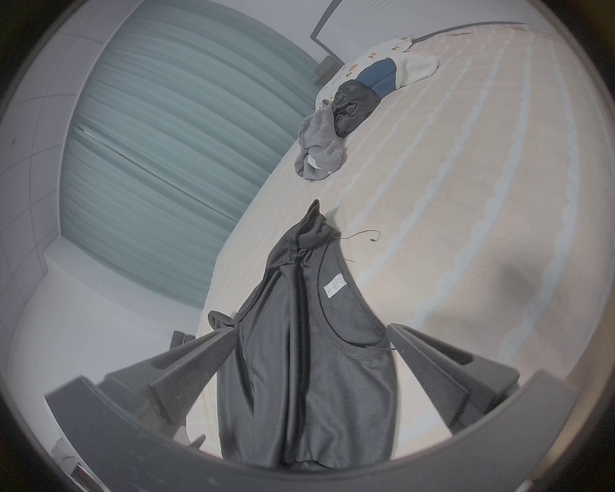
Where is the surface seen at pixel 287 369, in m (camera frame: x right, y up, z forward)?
(-0.027, -0.173, 0.200)

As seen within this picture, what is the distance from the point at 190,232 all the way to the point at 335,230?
6.060 ft

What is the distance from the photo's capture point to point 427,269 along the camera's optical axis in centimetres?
13.7

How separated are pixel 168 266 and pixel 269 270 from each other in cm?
215.5

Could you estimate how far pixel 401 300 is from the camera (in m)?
0.15

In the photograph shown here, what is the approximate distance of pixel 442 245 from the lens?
0.437 ft

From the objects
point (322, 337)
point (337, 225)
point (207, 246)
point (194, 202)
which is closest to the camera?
point (322, 337)

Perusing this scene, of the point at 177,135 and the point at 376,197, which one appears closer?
the point at 376,197

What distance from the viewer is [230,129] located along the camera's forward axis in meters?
1.17

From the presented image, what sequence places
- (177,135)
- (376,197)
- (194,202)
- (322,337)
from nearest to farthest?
(322,337), (376,197), (177,135), (194,202)

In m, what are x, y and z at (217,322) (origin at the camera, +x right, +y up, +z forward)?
(-0.256, -0.220, 0.418)

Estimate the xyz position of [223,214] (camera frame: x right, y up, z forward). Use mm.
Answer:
(-851, 321, 1572)

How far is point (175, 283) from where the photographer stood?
6.082 ft

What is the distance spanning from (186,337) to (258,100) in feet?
9.35

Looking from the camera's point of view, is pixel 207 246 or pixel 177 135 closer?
pixel 177 135

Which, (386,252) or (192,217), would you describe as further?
(192,217)

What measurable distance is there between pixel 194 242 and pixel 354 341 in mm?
1983

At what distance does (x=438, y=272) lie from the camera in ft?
0.42

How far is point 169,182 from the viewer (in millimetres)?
1241

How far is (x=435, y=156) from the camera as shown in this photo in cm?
17.2

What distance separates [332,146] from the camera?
13.70 inches

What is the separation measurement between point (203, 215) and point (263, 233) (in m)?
1.32

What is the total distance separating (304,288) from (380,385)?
176 mm
